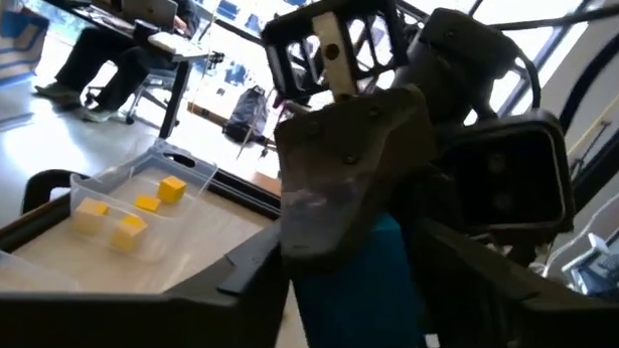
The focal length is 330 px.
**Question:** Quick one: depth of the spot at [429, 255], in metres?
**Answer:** 0.089

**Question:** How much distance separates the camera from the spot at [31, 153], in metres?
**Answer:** 1.743

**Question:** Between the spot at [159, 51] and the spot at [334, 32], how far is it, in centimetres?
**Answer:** 175.1

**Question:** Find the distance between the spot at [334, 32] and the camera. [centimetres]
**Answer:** 13.1

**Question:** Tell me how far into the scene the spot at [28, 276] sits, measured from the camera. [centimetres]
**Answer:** 34.7

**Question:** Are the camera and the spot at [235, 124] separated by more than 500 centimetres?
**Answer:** No.

